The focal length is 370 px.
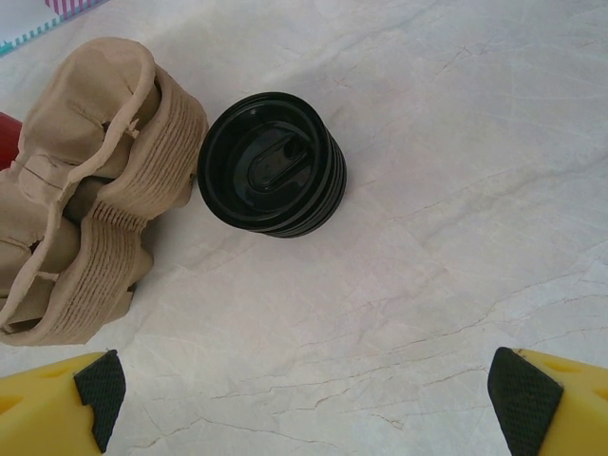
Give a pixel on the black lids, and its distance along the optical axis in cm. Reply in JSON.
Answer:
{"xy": [271, 163], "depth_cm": 24.8}

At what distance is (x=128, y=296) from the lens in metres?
0.31

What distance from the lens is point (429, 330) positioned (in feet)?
0.80

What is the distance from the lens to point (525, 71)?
26.4 cm

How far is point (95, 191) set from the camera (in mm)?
252

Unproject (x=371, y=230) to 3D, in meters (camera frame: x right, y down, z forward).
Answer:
(0.053, 0.001, 0.272)

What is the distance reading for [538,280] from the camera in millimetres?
232

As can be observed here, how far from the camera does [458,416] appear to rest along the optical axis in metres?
0.23

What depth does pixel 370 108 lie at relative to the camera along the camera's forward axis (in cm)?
29.5

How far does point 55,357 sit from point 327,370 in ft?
0.83

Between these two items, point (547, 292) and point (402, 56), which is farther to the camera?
point (402, 56)

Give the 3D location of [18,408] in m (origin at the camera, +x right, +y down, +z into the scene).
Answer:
(-0.049, 0.031, 0.065)

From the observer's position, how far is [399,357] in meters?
0.25

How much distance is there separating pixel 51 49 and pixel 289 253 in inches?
15.81

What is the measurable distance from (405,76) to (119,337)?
321 mm

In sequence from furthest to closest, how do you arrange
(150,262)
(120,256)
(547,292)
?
(150,262) → (120,256) → (547,292)

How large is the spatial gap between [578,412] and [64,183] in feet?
0.87

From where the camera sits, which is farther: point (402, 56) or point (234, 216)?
point (402, 56)
